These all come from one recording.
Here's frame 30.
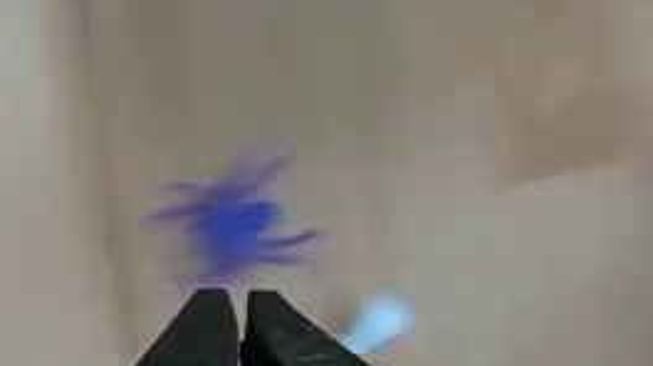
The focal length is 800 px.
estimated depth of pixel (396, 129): 0.175 m
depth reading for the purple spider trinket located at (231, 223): 0.170 m
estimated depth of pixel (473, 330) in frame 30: 0.159 m
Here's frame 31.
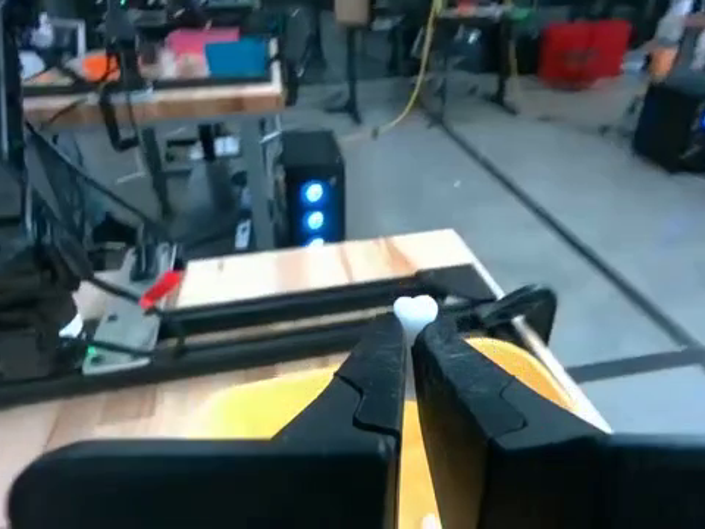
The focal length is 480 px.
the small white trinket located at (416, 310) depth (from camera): 0.104 m
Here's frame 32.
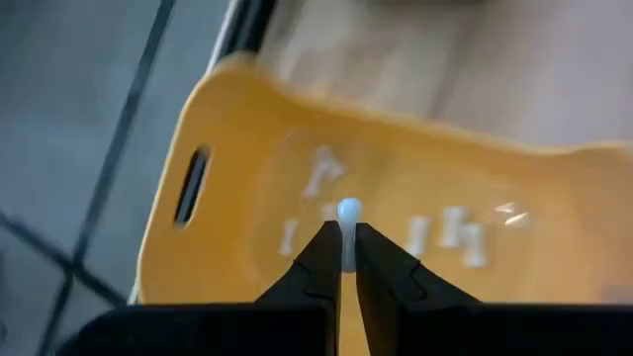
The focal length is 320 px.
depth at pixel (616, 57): 0.173 m
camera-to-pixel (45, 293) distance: 1.505 m
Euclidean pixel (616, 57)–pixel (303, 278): 0.215 m
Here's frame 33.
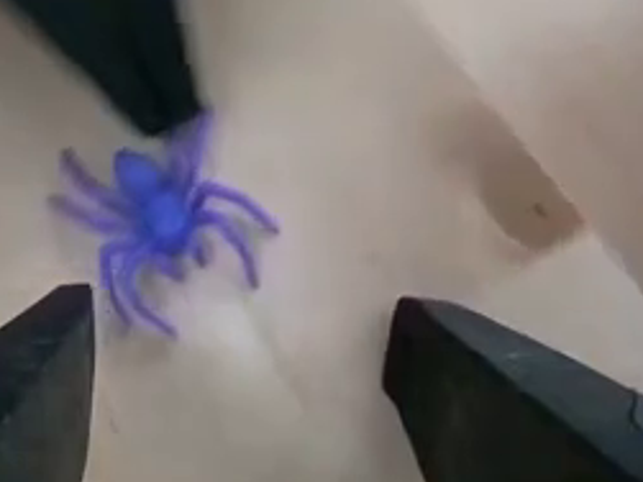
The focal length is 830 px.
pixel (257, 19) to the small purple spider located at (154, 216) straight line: 0.033 m
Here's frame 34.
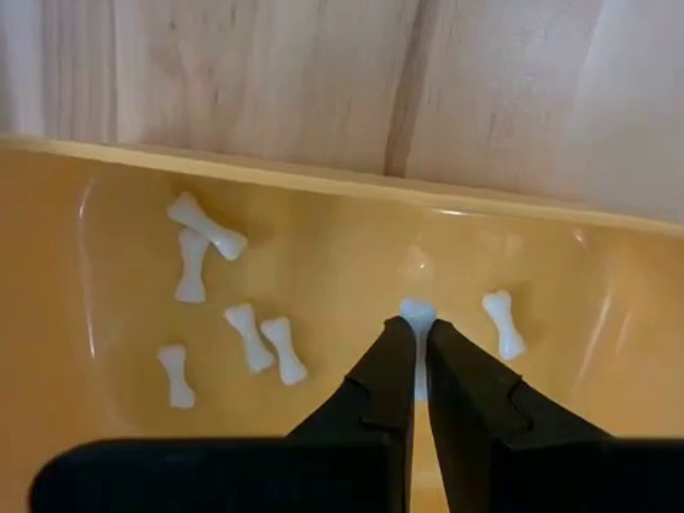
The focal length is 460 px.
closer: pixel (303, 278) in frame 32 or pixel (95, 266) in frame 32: pixel (303, 278) in frame 32
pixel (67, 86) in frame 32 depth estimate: 1.543 m
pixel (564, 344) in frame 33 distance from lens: 0.111 m
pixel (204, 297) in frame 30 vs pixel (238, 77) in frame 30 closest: pixel (204, 297) in frame 30
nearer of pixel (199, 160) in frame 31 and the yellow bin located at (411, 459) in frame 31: the yellow bin located at (411, 459) in frame 31
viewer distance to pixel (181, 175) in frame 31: 2.730 m
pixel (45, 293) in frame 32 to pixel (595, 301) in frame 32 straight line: 2.026 m
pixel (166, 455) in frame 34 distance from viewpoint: 0.036 m
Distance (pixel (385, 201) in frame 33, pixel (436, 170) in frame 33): 0.008 m
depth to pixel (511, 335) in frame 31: 0.404 m
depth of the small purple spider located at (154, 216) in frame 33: 0.117 m
